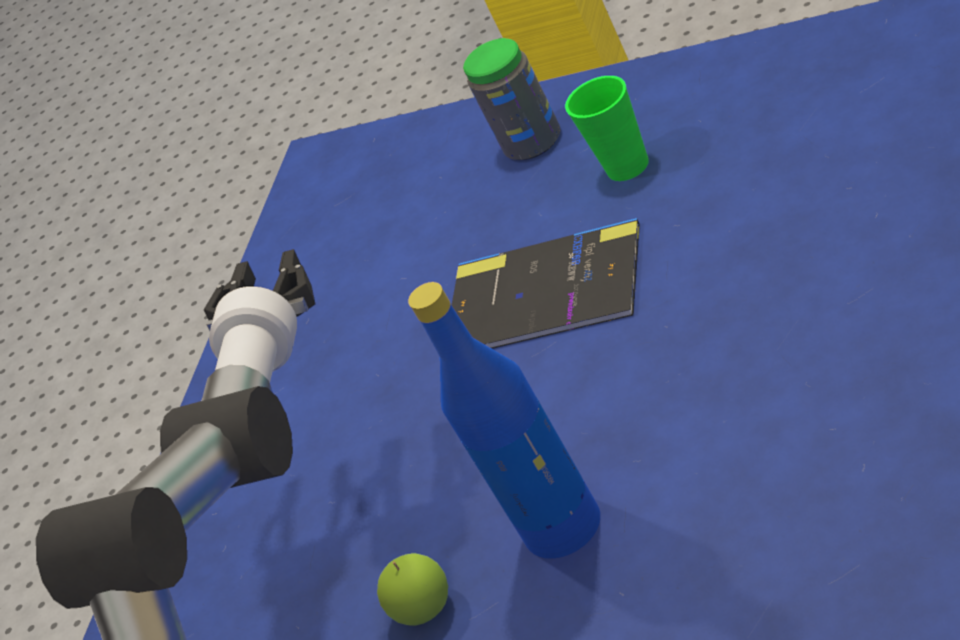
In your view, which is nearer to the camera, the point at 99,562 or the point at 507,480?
the point at 99,562

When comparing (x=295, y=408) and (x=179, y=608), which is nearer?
(x=179, y=608)

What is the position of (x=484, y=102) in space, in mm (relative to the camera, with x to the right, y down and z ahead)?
(5, -249, 1996)

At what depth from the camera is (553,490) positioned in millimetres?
1522

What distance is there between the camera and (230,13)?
475.1 centimetres

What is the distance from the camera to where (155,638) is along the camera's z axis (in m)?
1.318

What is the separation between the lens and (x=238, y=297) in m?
1.602

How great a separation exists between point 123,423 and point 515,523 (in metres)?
2.153

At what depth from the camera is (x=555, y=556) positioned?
5.150ft

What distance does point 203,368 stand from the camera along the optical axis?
201.4cm

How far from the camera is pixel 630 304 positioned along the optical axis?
176.8 centimetres

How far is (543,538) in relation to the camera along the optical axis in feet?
5.100

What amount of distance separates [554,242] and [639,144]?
14.7cm

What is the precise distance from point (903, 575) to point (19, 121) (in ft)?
12.623

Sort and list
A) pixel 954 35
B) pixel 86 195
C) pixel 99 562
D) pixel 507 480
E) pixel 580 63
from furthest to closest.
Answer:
pixel 86 195 > pixel 580 63 > pixel 954 35 > pixel 507 480 > pixel 99 562

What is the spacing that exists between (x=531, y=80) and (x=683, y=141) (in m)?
0.191

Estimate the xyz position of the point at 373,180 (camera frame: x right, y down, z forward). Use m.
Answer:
(-0.132, -0.173, 2.154)
